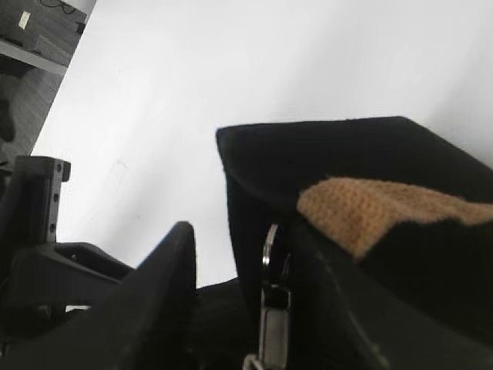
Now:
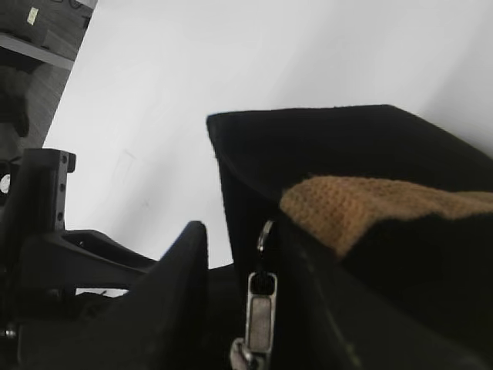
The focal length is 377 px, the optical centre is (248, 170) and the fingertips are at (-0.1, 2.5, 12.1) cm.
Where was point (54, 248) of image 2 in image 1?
[46, 262]
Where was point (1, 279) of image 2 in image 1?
out of view
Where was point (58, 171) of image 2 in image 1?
[53, 180]
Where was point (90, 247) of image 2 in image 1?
[83, 261]
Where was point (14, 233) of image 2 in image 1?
[3, 247]
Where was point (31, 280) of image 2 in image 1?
[21, 299]
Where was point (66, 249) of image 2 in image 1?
[59, 263]
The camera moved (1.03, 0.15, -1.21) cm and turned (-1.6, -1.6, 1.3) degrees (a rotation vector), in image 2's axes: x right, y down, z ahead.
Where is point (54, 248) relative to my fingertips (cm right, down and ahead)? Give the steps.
Same point in image 1: (46, 262)
Lens distortion: small
Corrected for the turn = (46, 262) rotated by (1.6, 1.6, -1.3) degrees = (63, 254)
Parallax in x = 63 - 54 = 9 px, too small to triangulate
Depth by eye: about 18.8 cm
Right of the camera = (x - centre x) * depth / focal length = (54 - 248) * 18.8 / 377 = -9.7 cm
Down from the camera = (y - centre y) * depth / focal length = (248 - 170) * 18.8 / 377 = 3.9 cm
Offset = (right, down, depth) - fingertips = (-9.7, 3.9, 18.8) - (-0.1, 2.5, 12.1) = (-9.6, 1.4, 6.7) cm
Between the fingers? no
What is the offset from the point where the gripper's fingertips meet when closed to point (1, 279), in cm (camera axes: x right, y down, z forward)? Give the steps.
Same point in image 1: out of view, so can't triangulate
Depth by eye: about 18.7 cm
Right of the camera: about -12.1 cm
Down from the camera: about 5.3 cm
Offset = (right, down, depth) - fingertips = (-12.1, 5.3, 18.7) - (-0.1, 2.5, 12.1) = (-12.0, 2.8, 6.6) cm
Between the fingers? no
